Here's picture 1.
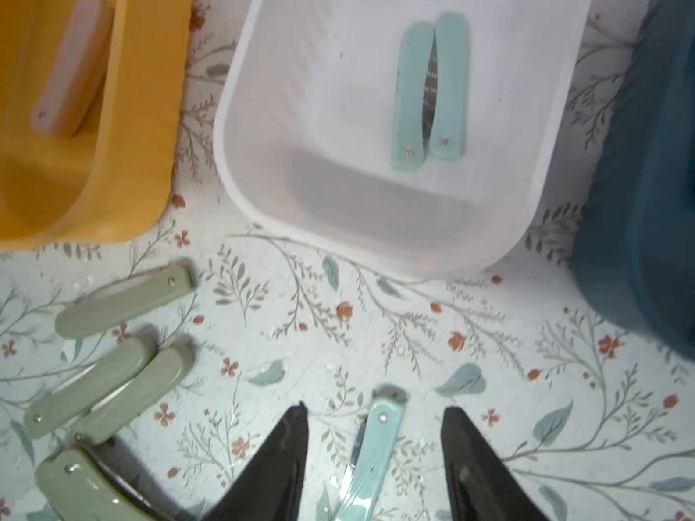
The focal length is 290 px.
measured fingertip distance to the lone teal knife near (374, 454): 122 mm
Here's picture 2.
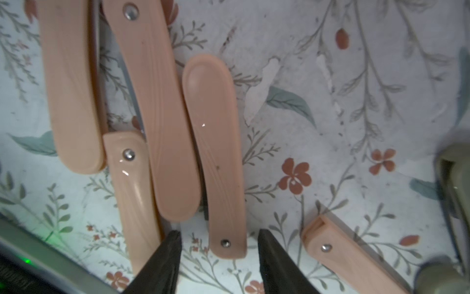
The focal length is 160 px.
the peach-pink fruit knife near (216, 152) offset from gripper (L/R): 4 mm left
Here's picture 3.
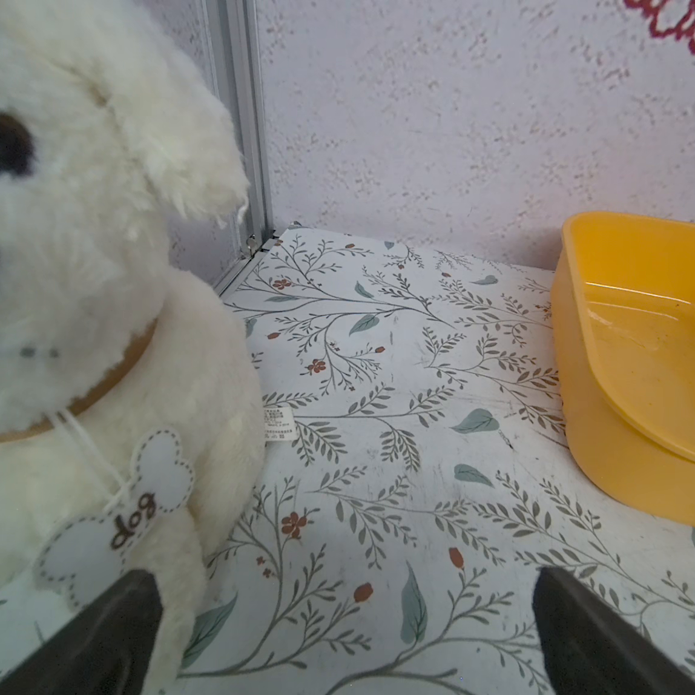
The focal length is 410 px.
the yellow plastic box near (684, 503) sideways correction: 164 mm right
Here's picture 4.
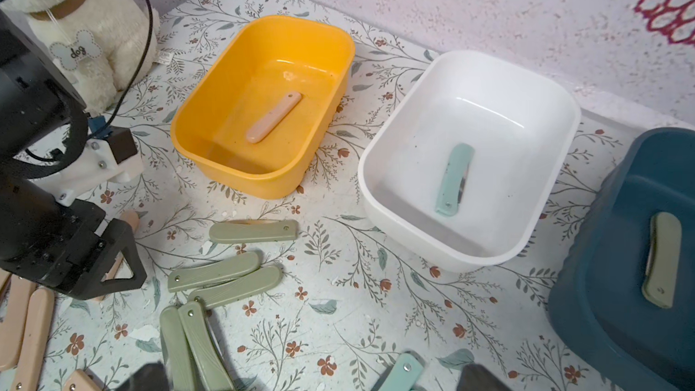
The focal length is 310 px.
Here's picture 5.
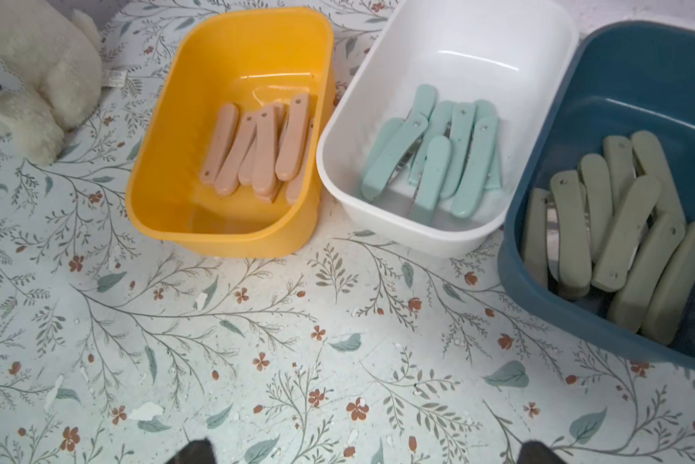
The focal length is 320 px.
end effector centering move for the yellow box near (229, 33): 152 mm left and 156 mm up
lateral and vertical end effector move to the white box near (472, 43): 110 mm right and 145 mm up
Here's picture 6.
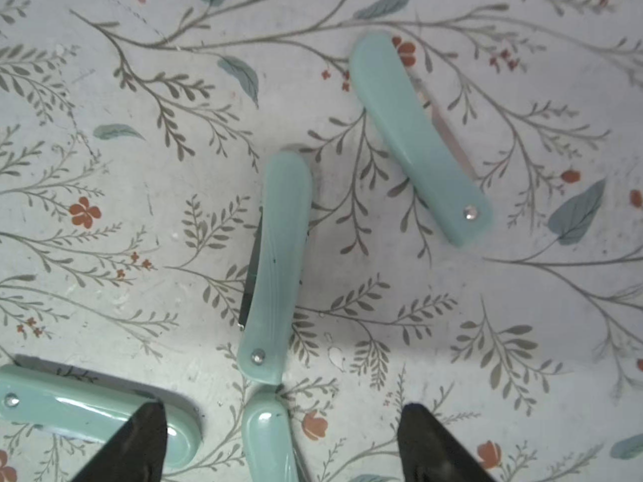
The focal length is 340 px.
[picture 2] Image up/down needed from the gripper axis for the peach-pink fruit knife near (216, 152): Up
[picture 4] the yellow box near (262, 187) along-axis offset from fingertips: 242 mm
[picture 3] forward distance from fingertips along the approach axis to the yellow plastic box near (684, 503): 88 mm
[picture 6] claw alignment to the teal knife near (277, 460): 3 mm left and 70 mm down
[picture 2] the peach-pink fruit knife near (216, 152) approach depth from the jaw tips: 6 mm
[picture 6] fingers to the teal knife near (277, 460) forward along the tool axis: 33 mm
